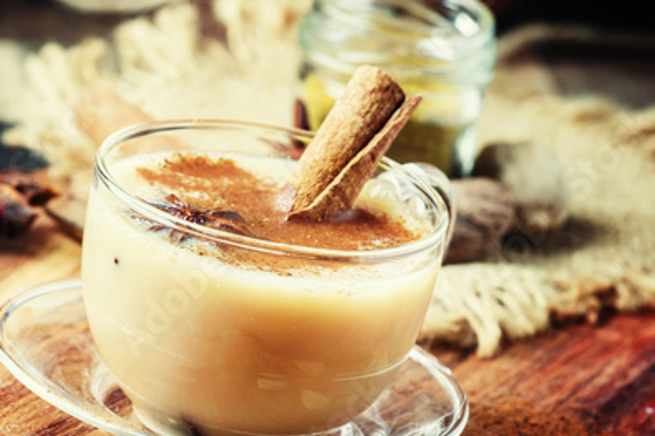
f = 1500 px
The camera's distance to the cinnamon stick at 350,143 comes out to 390 mm.
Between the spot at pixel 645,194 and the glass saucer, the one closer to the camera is the glass saucer.
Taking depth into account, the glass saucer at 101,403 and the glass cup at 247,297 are 69 mm apart.
